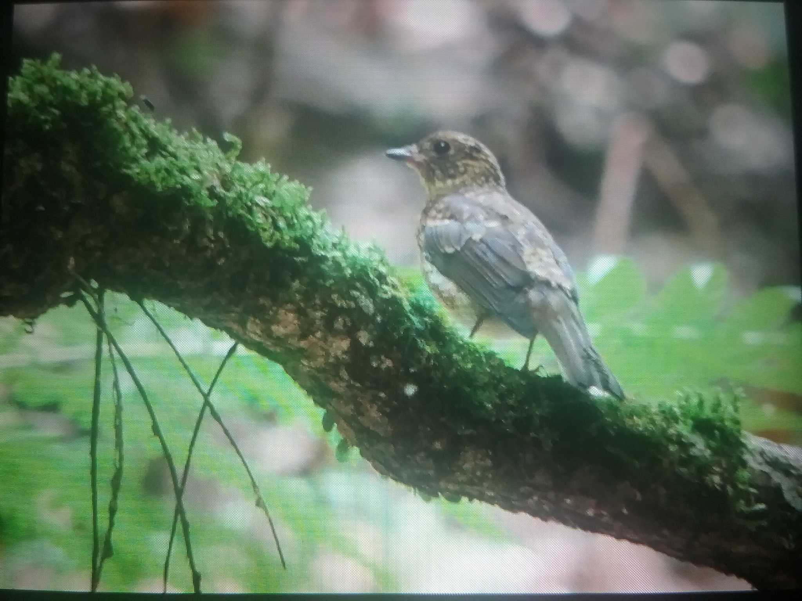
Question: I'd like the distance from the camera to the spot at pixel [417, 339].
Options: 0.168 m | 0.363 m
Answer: 0.363 m

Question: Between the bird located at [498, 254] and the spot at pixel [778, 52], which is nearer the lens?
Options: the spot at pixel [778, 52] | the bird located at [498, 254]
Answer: the bird located at [498, 254]

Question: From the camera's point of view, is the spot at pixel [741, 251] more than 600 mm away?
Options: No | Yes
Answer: No

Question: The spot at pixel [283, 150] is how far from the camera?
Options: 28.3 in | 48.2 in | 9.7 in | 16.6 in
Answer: 16.6 in

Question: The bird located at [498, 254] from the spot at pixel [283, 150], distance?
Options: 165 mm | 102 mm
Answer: 102 mm

